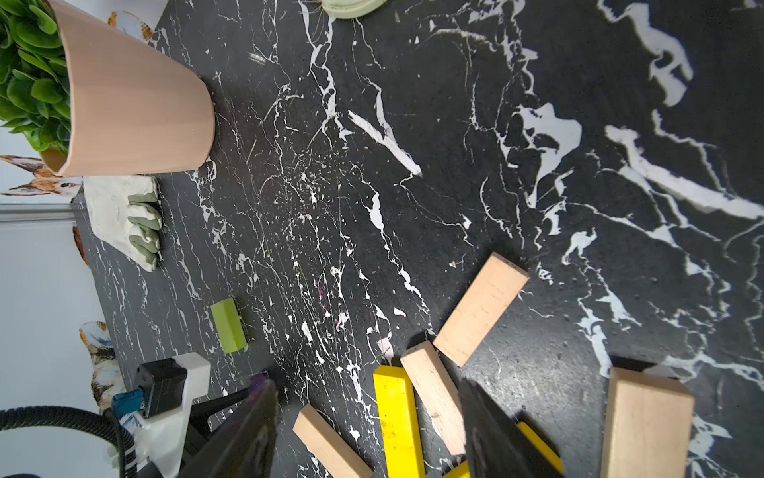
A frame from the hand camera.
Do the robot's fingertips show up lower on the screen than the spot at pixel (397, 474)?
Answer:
no
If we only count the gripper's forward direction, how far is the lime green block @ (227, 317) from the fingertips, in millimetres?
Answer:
190 mm
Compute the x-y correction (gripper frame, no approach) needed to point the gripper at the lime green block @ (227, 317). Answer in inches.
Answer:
7.0 in to the left / 5.3 in down
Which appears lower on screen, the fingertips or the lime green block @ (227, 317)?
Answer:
the fingertips
